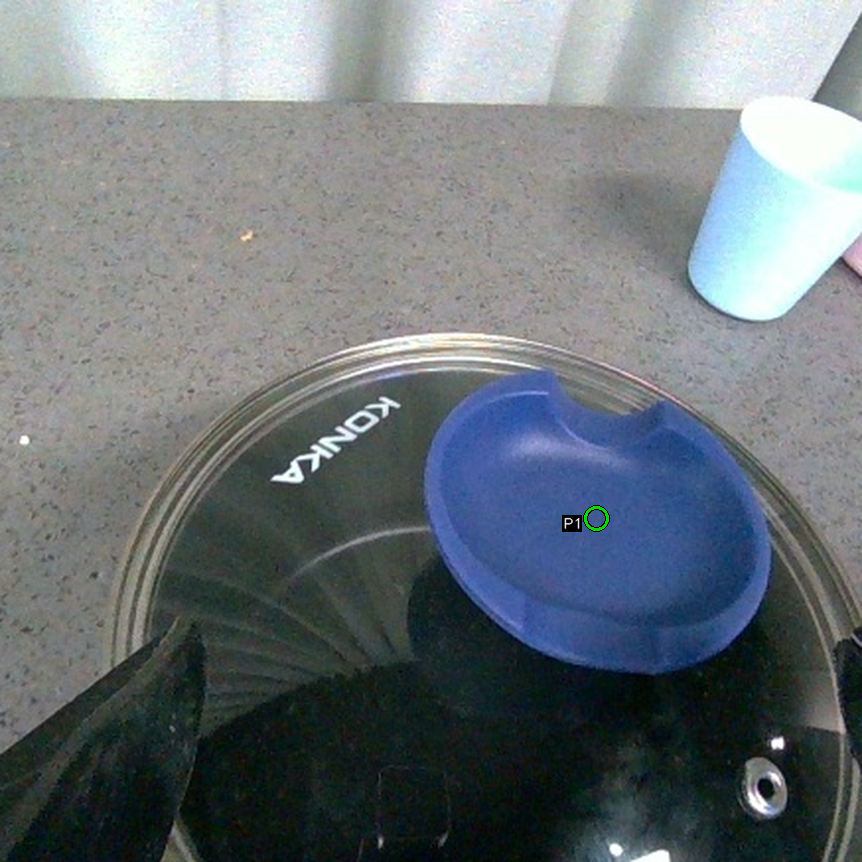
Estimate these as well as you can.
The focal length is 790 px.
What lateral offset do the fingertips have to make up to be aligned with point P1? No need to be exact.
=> right 18 millimetres
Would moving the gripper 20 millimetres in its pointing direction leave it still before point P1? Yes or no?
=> yes
